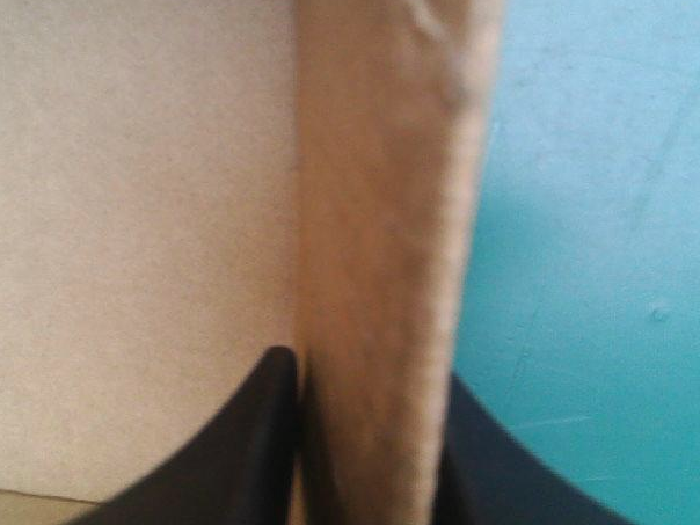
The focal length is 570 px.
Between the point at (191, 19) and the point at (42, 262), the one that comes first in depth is the point at (191, 19).
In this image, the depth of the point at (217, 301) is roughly sixteen centimetres.
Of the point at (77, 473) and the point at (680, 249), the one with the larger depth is the point at (77, 473).
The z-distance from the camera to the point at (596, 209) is fifteen centimetres.
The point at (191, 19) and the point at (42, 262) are eight centimetres apart.
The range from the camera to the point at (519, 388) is seventeen centimetres.
